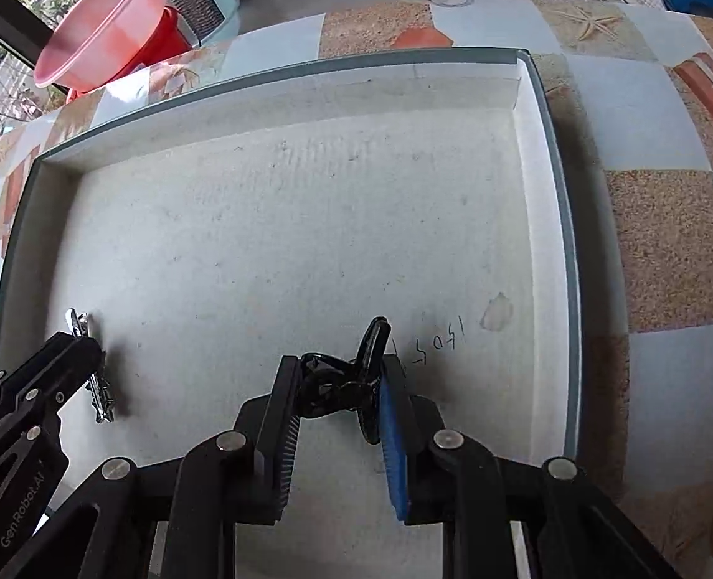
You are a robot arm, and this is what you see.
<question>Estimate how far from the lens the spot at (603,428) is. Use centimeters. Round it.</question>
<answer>Approx. 11 centimetres</answer>
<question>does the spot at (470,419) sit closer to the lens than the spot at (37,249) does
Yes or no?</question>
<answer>Yes</answer>
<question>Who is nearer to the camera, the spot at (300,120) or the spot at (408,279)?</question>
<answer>The spot at (408,279)</answer>
